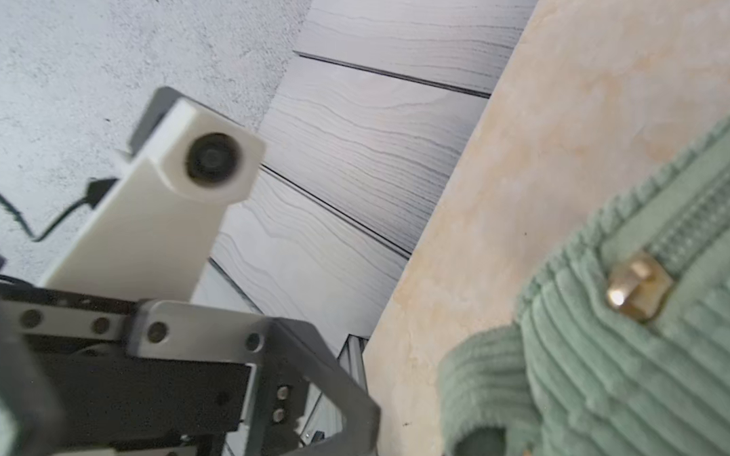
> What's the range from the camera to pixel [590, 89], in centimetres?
31.4 cm
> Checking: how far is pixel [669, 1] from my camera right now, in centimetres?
26.0 cm
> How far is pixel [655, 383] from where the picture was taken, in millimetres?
62 mm
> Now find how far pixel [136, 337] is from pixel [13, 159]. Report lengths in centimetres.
49.3 cm
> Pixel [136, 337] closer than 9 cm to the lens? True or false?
False
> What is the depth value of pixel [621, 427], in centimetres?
6.5 cm
